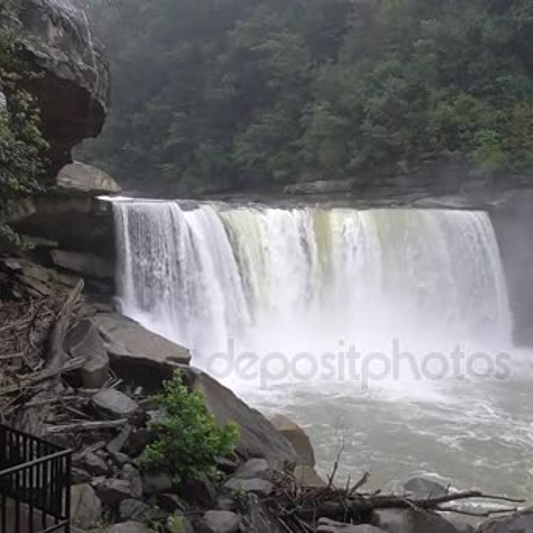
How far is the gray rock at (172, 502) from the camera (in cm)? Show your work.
Edge pixels: (157, 504), (187, 504)
Real size ≈ 21.7 cm
Size in pixels = 187 - 157 = 30 px
Focal length ≈ 730 px
Distance from the camera = focal length * real size / size in pixels = 730 * 21.7 / 30 = 528.0 cm
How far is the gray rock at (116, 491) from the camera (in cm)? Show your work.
Edge pixels: (95, 490), (137, 490)
Real size ≈ 29.7 cm
Size in pixels = 137 - 95 = 42 px
Distance from the camera = focal length * real size / size in pixels = 730 * 29.7 / 42 = 516.2 cm
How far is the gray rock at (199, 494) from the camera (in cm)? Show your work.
Edge pixels: (180, 494), (217, 494)
Real size ≈ 27.7 cm
Size in pixels = 217 - 180 = 37 px
Distance from the camera = focal length * real size / size in pixels = 730 * 27.7 / 37 = 546.5 cm
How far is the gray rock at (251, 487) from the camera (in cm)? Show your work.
Edge pixels: (224, 483), (273, 487)
Real size ≈ 38.8 cm
Size in pixels = sqrt((273 - 224)^2 + (487 - 483)^2) = 49 px
Distance from the camera = focal length * real size / size in pixels = 730 * 38.8 / 49 = 578.0 cm
